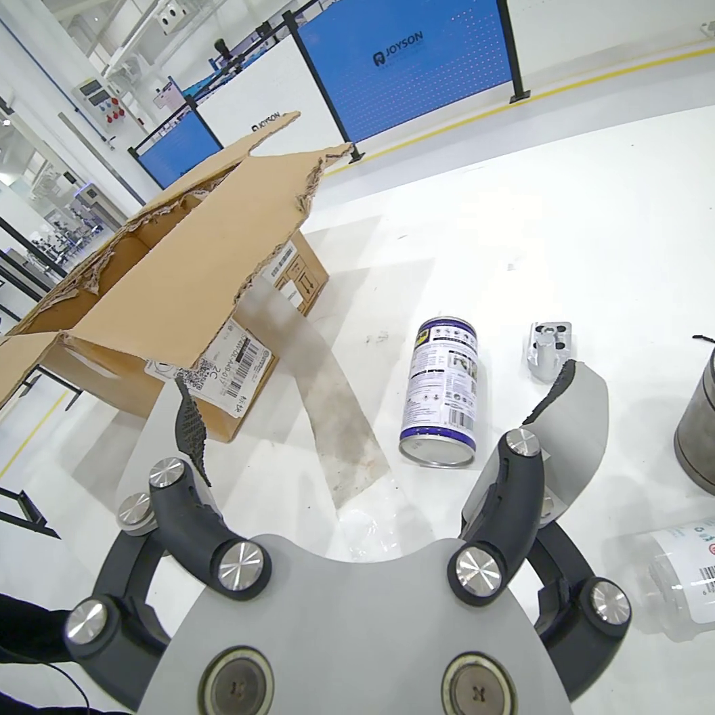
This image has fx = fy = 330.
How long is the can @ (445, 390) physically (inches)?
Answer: About 4.0 in, I think.
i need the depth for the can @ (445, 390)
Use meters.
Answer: The camera is 0.197 m from the can @ (445, 390).
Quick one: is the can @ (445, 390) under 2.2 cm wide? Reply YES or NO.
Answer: NO.
